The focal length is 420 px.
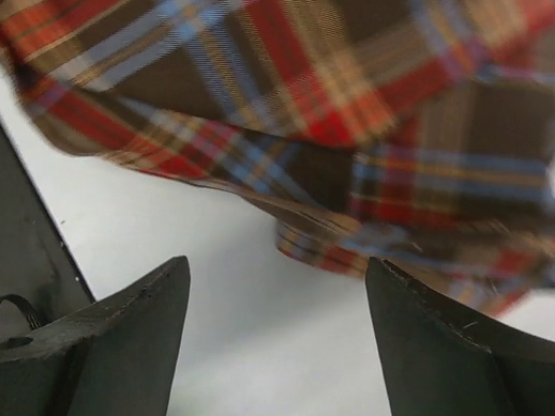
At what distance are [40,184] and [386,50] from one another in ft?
0.72

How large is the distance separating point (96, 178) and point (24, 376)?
0.23 m

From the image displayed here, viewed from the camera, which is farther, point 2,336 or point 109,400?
point 2,336

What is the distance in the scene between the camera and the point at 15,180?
0.850ft

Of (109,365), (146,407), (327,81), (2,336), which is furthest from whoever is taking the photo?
(2,336)

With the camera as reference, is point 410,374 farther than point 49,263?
No

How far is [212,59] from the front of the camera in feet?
0.69

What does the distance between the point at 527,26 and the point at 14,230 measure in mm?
314

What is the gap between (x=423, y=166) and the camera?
0.731 feet

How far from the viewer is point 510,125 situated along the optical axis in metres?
0.21

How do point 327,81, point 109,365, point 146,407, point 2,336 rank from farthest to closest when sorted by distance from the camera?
1. point 2,336
2. point 327,81
3. point 146,407
4. point 109,365

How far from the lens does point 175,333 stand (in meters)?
0.13

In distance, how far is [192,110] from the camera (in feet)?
0.71

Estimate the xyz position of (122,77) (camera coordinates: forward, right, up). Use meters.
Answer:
(0.212, -0.079, 0.067)

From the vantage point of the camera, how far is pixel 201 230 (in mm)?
269

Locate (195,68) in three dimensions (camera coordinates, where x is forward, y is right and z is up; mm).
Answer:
(211, -42, 70)

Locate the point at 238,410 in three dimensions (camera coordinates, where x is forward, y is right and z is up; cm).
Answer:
(27.8, -2.7, -13.6)

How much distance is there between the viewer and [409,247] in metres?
0.20

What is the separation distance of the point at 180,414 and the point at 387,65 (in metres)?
0.25

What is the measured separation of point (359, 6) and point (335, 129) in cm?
6.3

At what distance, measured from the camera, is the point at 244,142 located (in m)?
0.23

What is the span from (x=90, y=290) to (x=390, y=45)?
0.23 m
